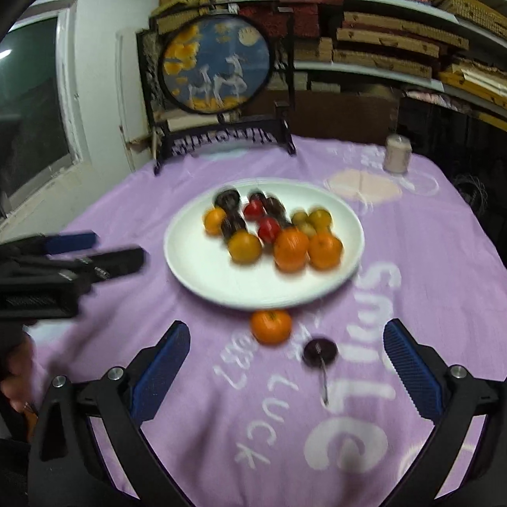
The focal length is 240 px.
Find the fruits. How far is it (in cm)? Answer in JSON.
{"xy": [292, 244], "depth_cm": 26.0}
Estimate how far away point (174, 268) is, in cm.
23.9
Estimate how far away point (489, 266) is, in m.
0.278
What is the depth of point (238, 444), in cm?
14.2
